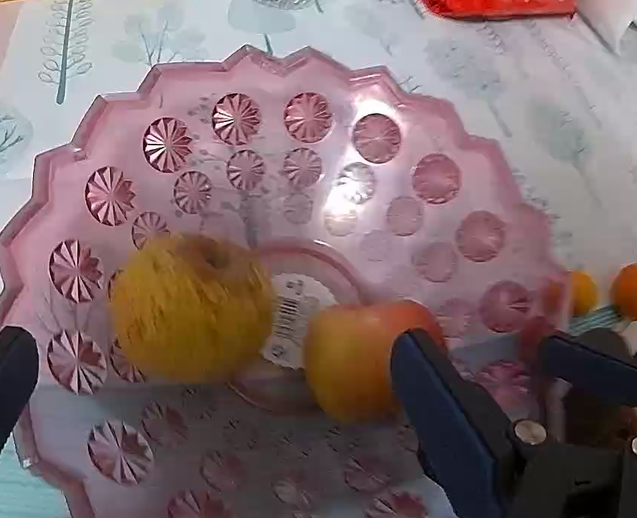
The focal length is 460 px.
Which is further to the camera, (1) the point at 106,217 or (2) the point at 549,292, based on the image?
(2) the point at 549,292

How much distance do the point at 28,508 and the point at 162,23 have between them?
0.365m

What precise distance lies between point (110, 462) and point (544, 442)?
0.502 ft

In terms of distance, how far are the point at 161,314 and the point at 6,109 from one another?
0.728ft

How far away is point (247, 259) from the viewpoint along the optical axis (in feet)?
0.641

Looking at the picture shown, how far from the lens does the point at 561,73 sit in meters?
0.466

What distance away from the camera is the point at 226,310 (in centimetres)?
17.9

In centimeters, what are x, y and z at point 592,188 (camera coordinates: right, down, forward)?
(26.8, -5.6, 38.6)

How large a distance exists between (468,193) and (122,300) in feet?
0.650

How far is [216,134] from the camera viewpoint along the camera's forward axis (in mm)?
249

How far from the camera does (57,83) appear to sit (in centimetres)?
28.2

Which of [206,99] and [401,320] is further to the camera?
[206,99]

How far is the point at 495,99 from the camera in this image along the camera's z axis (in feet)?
1.306

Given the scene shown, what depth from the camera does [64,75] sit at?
0.286m

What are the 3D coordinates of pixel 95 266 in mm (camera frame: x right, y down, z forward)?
(-104, 5, 201)

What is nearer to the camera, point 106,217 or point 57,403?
point 57,403

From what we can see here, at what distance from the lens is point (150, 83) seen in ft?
0.718

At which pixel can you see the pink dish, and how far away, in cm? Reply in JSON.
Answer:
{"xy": [475, 148], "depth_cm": 25.9}
